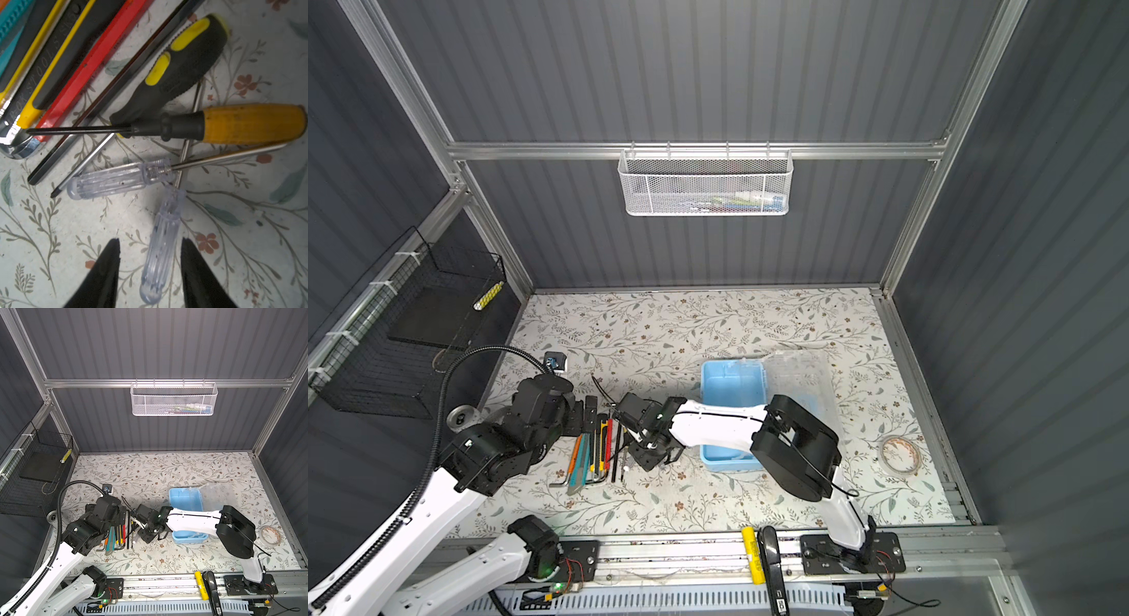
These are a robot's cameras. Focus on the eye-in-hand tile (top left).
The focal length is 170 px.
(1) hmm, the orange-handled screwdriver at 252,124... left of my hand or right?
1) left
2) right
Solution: 2)
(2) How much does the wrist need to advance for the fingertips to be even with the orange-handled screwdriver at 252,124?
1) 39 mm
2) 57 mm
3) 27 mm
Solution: 3)
